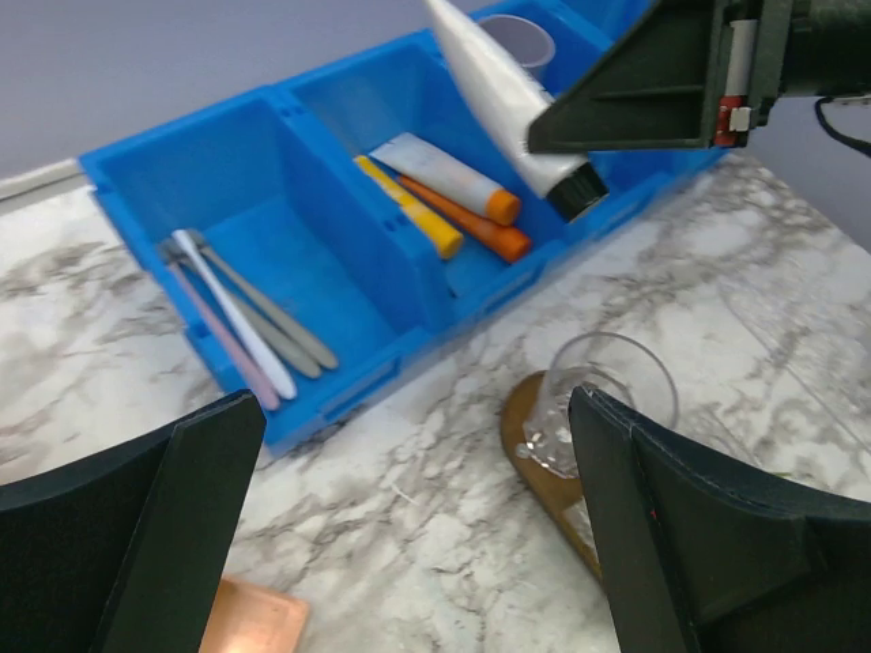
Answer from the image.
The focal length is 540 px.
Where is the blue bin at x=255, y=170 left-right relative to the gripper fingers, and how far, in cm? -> Just about 15.2 centimeters to the left.
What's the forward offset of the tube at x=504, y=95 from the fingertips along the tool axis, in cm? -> 17.6 centimeters forward.
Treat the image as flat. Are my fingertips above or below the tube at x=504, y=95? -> In the image, the fingertips are below the tube at x=504, y=95.
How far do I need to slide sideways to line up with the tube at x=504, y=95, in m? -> Something like 0.040 meters to the right.
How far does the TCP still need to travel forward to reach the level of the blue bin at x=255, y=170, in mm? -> 327 millimeters from the fingertips.
